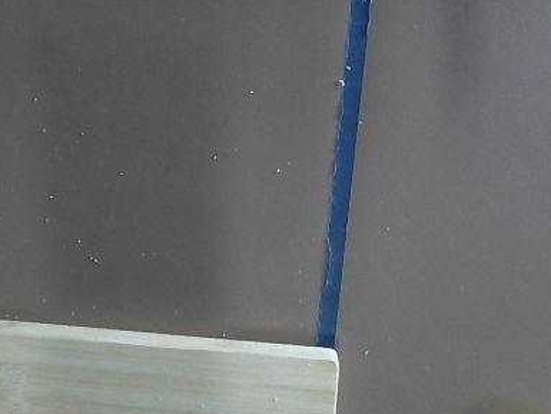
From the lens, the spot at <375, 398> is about 36.8 centimetres away.
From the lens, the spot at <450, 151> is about 33.9 centimetres away.
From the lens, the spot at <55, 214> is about 35.7 centimetres away.
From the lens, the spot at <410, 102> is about 33.4 centimetres away.
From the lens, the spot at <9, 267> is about 36.5 centimetres away.
